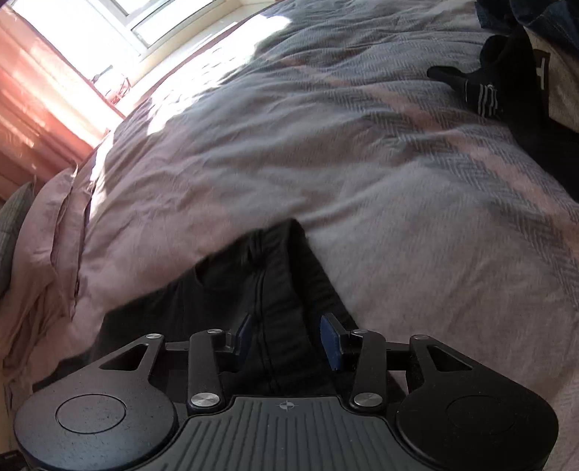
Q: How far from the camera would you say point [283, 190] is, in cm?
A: 35.1 centimeters
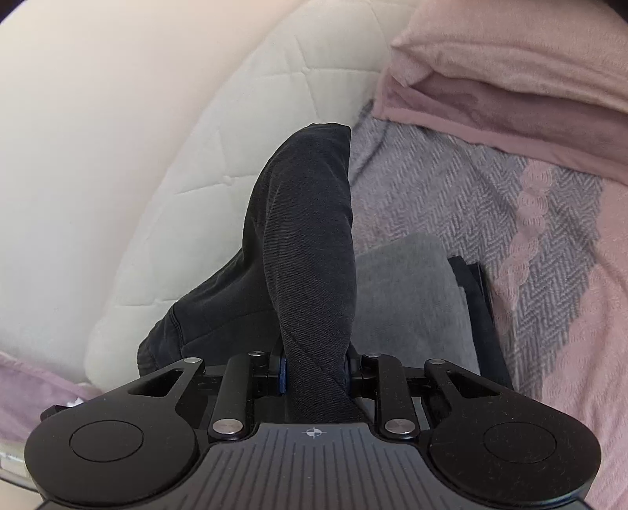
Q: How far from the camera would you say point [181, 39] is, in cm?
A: 36.8 centimeters
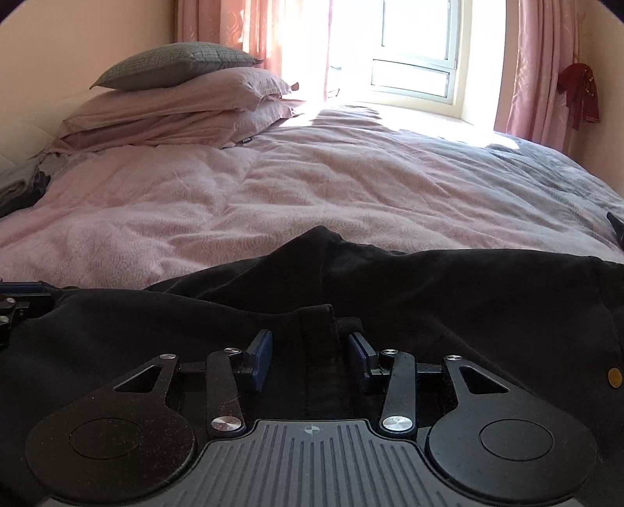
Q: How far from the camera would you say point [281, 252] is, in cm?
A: 19.0 centimeters
